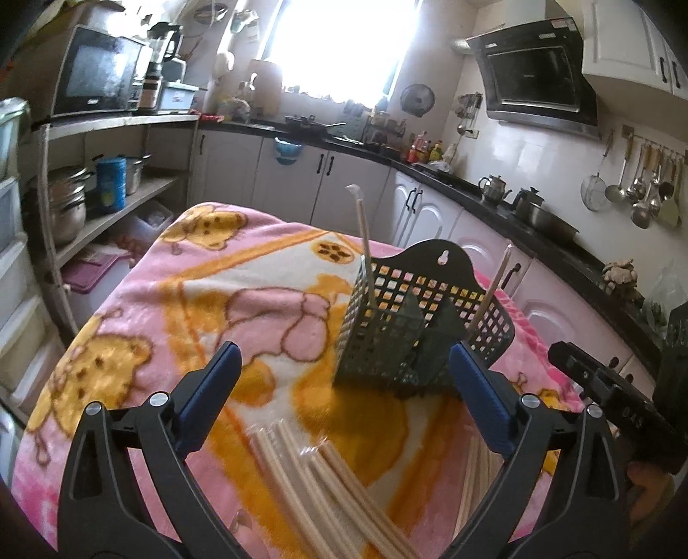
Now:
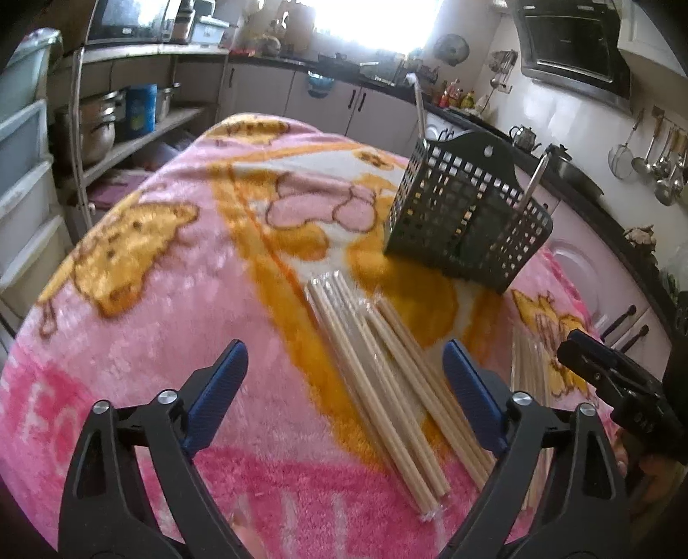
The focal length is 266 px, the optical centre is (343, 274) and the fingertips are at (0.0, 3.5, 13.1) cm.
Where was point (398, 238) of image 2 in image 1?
[347, 365]
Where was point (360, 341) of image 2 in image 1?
[303, 489]
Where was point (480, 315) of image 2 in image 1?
[433, 434]
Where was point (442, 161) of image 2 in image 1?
[391, 279]
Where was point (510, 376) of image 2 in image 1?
[462, 492]
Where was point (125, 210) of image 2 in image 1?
[88, 342]
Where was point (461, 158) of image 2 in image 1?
[412, 273]
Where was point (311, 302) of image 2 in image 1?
[257, 454]
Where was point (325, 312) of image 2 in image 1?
[270, 464]
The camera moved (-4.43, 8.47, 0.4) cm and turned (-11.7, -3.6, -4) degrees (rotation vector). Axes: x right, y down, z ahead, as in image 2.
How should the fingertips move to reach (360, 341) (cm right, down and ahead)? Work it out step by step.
In image 1: (303, 489)
Lens distortion: too large to triangulate
Depth: about 19.4 cm
Right of the camera = (x - centre x) * depth / focal length = (360 - 343) * 19.4 / 266 = 1.2 cm
Down from the camera = (y - centre y) * depth / focal length = (341 - 274) * 19.4 / 266 = 4.9 cm
Offset = (right, down, depth) - fingertips = (1.2, 4.9, 19.4) - (0.0, 3.5, 13.1) = (1.2, 1.4, 6.3) cm
Would the fingertips close on that exact spot? no
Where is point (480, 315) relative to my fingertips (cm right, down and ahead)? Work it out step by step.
In image 1: (433, 434)
Lens distortion: too large to triangulate
Depth: about 25.8 cm
Right of the camera: about 14.8 cm
Down from the camera: about 4.4 cm
Offset = (right, down, depth) - fingertips = (14.8, 4.4, 25.8) - (0.0, 3.5, 13.1) = (14.8, 0.9, 12.7) cm
Would the fingertips close on that exact spot? no
